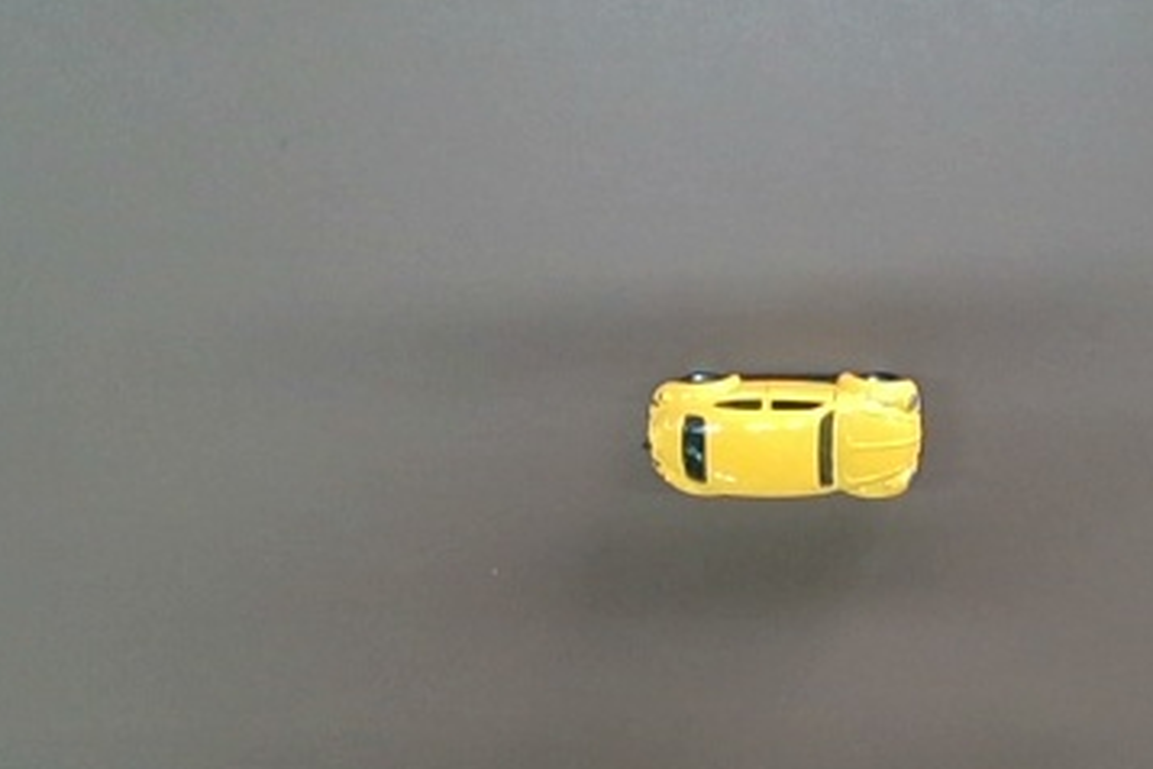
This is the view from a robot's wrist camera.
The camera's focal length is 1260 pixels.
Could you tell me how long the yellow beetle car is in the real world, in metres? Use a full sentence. At full length, the yellow beetle car measures close to 0.11 m.
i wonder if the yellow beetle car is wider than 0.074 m Nope
